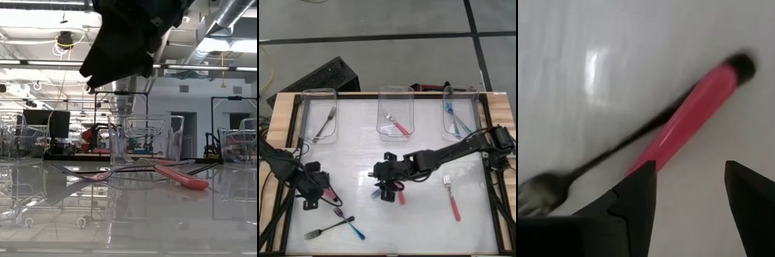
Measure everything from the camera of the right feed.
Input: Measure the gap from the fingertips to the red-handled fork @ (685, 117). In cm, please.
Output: It's 7 cm.
